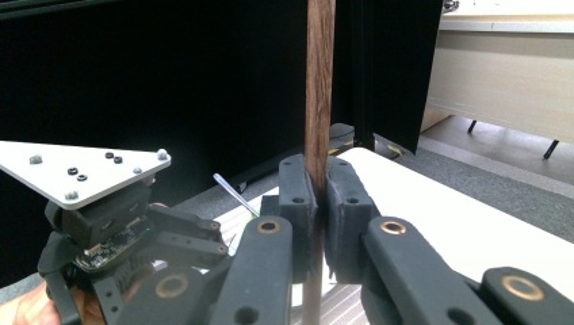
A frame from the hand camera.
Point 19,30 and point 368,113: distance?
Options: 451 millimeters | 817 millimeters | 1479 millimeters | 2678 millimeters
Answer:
1479 millimeters
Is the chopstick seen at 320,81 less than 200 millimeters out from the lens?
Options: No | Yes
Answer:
Yes
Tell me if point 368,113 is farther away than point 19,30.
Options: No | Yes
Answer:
Yes
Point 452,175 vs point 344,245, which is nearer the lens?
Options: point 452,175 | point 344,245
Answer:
point 344,245
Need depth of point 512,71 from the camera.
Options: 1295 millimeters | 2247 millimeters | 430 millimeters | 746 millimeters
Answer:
1295 millimeters
